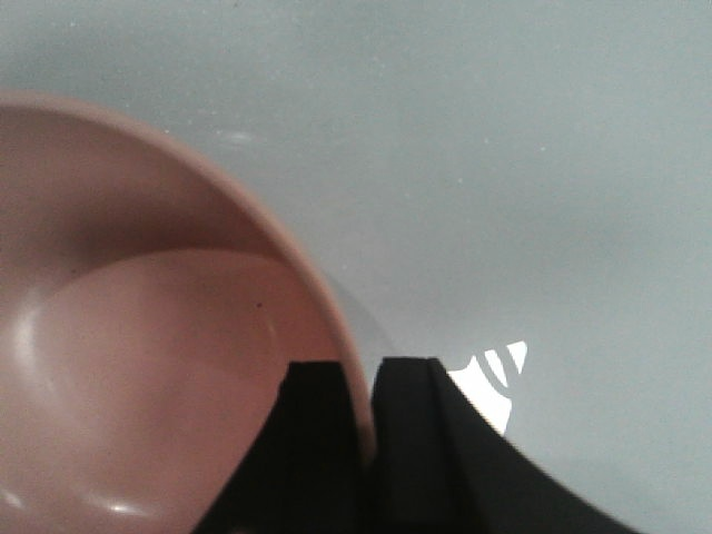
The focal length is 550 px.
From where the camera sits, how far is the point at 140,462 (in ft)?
0.531

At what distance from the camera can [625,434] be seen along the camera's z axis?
0.583 ft

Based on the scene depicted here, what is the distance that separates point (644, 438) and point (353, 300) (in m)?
0.103

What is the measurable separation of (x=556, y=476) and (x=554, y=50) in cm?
13.4

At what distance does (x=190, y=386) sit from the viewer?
0.166 metres

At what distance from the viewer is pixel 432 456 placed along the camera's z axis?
88mm

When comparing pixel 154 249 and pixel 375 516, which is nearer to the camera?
pixel 375 516

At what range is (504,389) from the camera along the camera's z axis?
178 mm

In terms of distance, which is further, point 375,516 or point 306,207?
point 306,207

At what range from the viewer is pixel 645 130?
0.165 metres

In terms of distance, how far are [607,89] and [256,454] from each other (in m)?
0.145

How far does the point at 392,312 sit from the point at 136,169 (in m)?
0.088

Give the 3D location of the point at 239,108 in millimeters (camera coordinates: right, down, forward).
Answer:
(-35, -46, 172)

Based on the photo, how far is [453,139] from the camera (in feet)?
0.555

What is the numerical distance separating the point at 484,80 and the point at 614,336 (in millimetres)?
89

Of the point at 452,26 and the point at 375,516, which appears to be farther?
the point at 452,26

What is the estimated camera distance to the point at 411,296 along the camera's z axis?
17.7cm

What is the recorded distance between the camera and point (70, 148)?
4.98 inches

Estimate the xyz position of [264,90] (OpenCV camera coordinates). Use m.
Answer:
(-0.028, -0.051, 0.171)

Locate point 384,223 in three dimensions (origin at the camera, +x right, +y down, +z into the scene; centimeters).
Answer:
(1.0, -1.0, 17.4)

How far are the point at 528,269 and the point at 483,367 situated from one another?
0.035 metres
